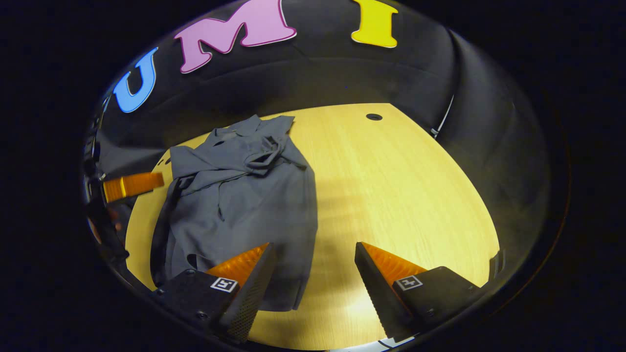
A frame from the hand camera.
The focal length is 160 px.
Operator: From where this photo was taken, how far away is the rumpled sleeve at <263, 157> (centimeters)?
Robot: Approximately 29.8 cm.
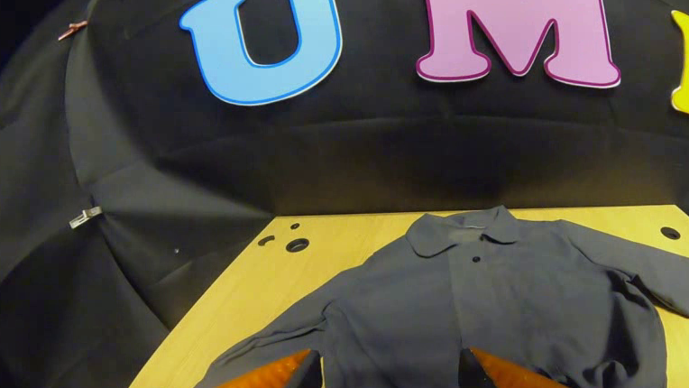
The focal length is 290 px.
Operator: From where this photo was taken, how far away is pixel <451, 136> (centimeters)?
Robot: Approximately 47.5 cm.
